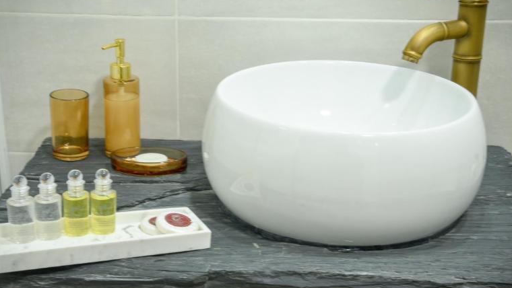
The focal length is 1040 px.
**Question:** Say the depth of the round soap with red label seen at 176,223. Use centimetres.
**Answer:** ~139 centimetres

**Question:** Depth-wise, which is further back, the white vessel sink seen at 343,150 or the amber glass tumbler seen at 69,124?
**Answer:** the amber glass tumbler

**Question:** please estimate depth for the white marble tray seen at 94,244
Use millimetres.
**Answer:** ~1331 millimetres

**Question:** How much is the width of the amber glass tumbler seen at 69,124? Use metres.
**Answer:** ~0.06 metres

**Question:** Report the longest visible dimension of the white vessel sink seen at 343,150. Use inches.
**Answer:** ~14 inches

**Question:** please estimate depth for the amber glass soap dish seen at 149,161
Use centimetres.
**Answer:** ~160 centimetres

